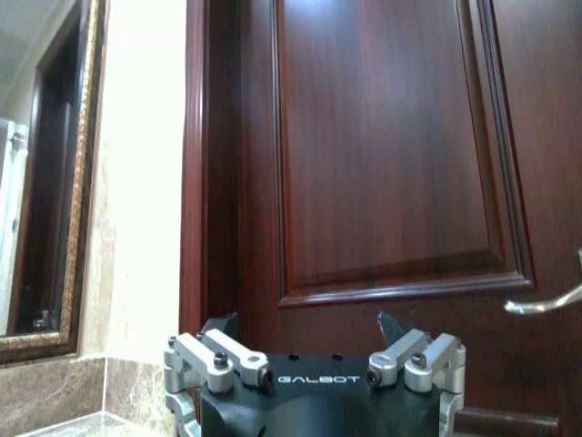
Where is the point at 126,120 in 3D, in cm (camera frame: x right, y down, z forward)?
(-57.5, -26.2, 100.9)

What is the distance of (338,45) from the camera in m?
0.637

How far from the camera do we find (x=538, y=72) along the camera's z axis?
421 millimetres

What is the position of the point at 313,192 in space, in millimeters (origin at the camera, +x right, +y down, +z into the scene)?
(40, -48, 633)

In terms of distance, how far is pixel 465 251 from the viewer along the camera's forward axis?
1.479 ft

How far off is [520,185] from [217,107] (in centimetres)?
63.8

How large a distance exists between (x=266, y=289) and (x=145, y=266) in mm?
379

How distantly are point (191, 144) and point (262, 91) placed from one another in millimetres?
207

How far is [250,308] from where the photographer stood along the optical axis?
27.48 inches

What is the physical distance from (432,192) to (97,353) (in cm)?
93.4

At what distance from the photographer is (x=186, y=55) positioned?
768 mm

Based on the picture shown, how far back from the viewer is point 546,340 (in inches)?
15.02

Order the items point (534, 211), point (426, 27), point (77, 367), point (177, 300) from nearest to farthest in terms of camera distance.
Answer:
point (534, 211) → point (426, 27) → point (177, 300) → point (77, 367)

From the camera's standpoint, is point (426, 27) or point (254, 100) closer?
point (426, 27)

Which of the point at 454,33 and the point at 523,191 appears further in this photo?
the point at 454,33

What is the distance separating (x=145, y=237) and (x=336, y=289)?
57.0cm

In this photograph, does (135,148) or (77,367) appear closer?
(77,367)

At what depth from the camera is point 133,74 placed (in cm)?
102.3

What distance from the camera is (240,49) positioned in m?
0.837

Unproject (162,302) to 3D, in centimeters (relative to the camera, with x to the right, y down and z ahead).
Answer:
(-33.4, 15.1, 74.4)

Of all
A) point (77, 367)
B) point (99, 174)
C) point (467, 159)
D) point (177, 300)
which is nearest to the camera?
point (467, 159)

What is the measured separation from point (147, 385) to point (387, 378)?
29.17 inches

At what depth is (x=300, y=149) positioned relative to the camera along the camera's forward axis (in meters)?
0.667
